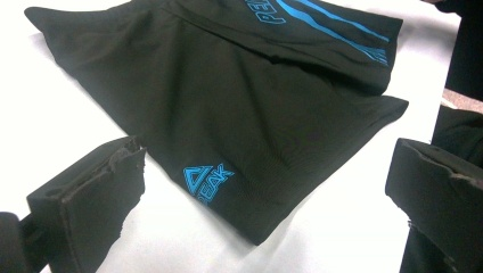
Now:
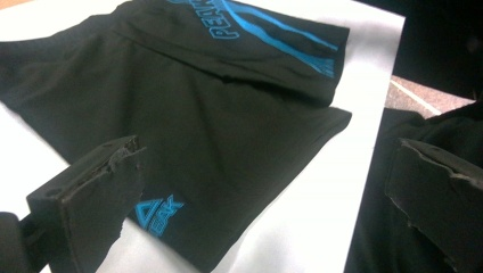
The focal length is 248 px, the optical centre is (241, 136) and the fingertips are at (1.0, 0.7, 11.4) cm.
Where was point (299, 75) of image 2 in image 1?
[351, 60]
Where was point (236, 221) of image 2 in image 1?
[288, 195]
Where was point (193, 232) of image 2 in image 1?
[244, 202]
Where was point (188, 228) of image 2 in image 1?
[238, 197]
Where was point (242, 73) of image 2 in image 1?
[291, 54]
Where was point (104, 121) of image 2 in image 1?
[153, 89]
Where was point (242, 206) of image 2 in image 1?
[293, 182]
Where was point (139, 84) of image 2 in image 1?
[188, 58]
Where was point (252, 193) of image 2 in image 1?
[303, 171]
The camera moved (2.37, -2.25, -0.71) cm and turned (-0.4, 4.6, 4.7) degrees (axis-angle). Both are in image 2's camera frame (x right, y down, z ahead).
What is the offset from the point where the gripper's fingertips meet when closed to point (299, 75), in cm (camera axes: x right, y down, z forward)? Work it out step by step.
In image 1: (351, 60)
Lens distortion: small
With the camera's turn undone = (351, 60) rotated by (0.4, -4.6, -4.7) degrees = (322, 53)
Disparity in x = 322 - 299 = 23 px
Pixels from centre = 322 - 241 = 81 px
Depth = (focal length * move right - pixels from centre * move ahead) / disparity = (248 * 2.37 - 81 * (-0.71)) / 23 = (587.76 - (-57.51)) / 23 = 645.27 / 23 = 28.1 cm
Right of the camera = (x - centre x) * depth / focal length = (299 - 241) * 28.1 / 248 = 6.6 cm
Down from the camera = (y - centre y) * depth / focal length = (75 - 136) * 28.1 / 248 = -6.9 cm
Offset = (right, down, depth) - fingertips = (6.6, -6.9, 28.1) - (1.0, 0.7, 11.4) = (5.6, -7.6, 16.7) cm
Between the fingers? no
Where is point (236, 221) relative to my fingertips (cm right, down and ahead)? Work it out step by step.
In image 1: (288, 195)
Lens distortion: small
With the camera's turn undone = (288, 195) rotated by (0.4, -4.6, -4.7) degrees = (272, 189)
Disparity in x = 272 - 236 = 36 px
Pixels from centre = 272 - 241 = 31 px
Depth = (focal length * move right - pixels from centre * move ahead) / disparity = (248 * 2.37 - 31 * (-0.71)) / 36 = (587.76 - (-22.01)) / 36 = 609.77 / 36 = 16.9 cm
Right of the camera = (x - centre x) * depth / focal length = (236 - 241) * 16.9 / 248 = -0.3 cm
Down from the camera = (y - centre y) * depth / focal length = (221 - 136) * 16.9 / 248 = 5.8 cm
Offset = (right, down, depth) - fingertips = (-0.3, 5.8, 16.9) - (1.0, 0.7, 11.4) = (-1.3, 5.1, 5.5) cm
Between the fingers? no
